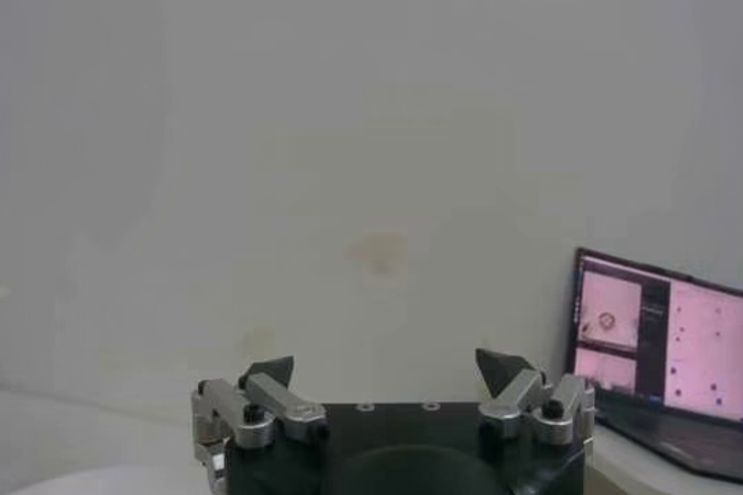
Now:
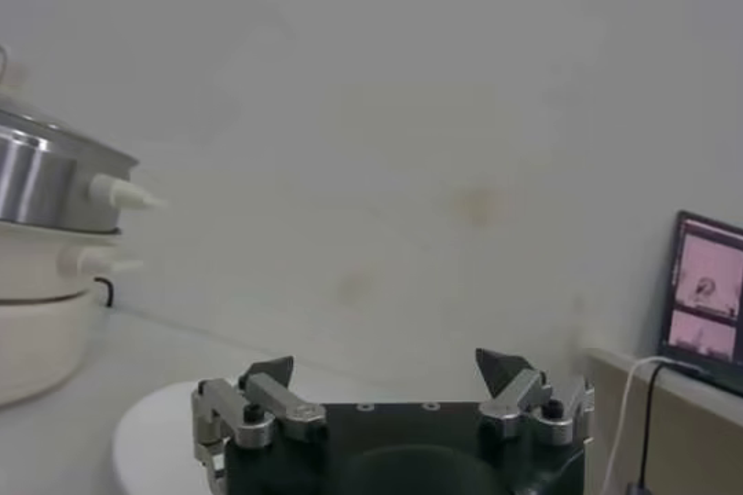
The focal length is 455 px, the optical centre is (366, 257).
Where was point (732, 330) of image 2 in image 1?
[633, 363]
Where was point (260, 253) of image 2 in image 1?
[153, 316]
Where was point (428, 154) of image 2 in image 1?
[325, 205]
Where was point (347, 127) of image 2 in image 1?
[239, 181]
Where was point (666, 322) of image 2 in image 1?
[570, 359]
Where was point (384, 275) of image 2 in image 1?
[286, 331]
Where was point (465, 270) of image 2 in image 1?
[369, 320]
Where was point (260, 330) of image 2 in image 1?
[156, 398]
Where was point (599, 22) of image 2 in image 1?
[487, 69]
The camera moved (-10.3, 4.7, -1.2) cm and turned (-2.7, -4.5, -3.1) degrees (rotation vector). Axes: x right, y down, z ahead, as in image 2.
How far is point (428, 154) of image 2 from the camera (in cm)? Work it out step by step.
Same point in image 1: (325, 205)
Lens distortion: small
Without the rotation = (325, 205) rotated by (2.7, 4.5, 3.1) degrees = (364, 182)
Disparity in x = 364 − 428 = -64 px
Pixels from centre = 364 − 366 = -2 px
Depth = (focal length × move right − pixels from centre × move ahead) ÷ disparity = (455 × (-10.3) − (-2) × (-1.2)) ÷ (-64) = (-4686.5 − 2.4) ÷ (-64) = -4688.9 ÷ (-64) = 73.3 cm
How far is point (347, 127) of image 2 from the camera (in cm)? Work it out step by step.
Same point in image 1: (239, 181)
Lens distortion: small
Without the rotation = (239, 181) rotated by (2.7, 4.5, 3.1) degrees = (281, 155)
Disparity in x = 281 − 347 = -66 px
Pixels from centre = 281 − 366 = -85 px
Depth = (focal length × move right − pixels from centre × move ahead) ÷ disparity = (455 × (-10.3) − (-85) × (-1.2)) ÷ (-66) = (-4686.5 − 102) ÷ (-66) = -4788.5 ÷ (-66) = 72.6 cm
